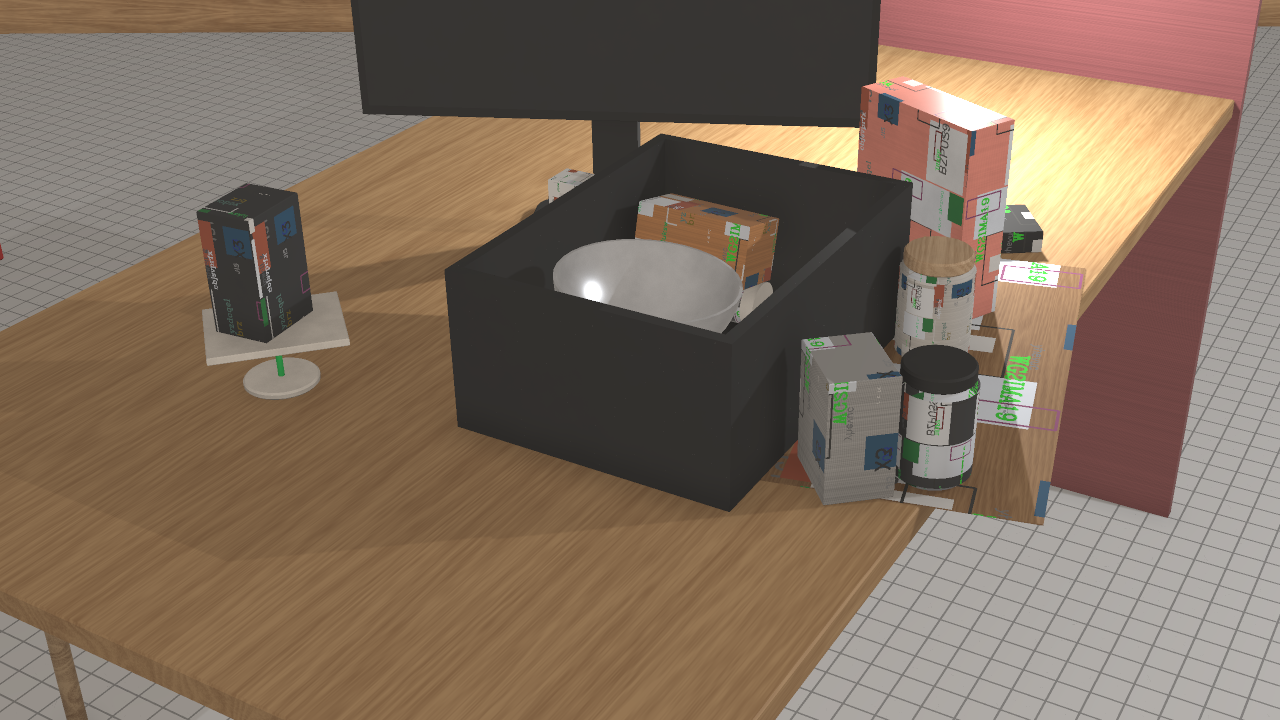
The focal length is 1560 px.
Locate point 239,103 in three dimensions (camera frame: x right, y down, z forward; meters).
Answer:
(-1.175, -0.752, 4.573)

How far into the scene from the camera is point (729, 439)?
53.21 inches

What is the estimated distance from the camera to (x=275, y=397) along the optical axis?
157.5 cm

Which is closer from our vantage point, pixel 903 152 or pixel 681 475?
pixel 681 475

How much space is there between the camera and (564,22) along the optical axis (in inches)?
70.43

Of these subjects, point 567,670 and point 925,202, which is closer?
point 567,670

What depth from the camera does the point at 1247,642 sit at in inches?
93.20

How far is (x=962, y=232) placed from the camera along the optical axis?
1.64 m

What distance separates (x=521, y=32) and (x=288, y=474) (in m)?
0.62

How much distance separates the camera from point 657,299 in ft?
5.11

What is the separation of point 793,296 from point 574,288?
0.776 feet

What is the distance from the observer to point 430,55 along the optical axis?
182.8 cm

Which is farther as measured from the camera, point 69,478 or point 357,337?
point 357,337

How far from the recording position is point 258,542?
1362 mm

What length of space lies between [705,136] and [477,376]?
0.84 m

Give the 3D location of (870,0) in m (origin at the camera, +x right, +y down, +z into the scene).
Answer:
(0.256, -0.400, 1.733)

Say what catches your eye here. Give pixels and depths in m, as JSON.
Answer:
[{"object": "box", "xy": [713, 232], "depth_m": 1.626}]

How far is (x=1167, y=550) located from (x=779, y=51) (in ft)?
4.14
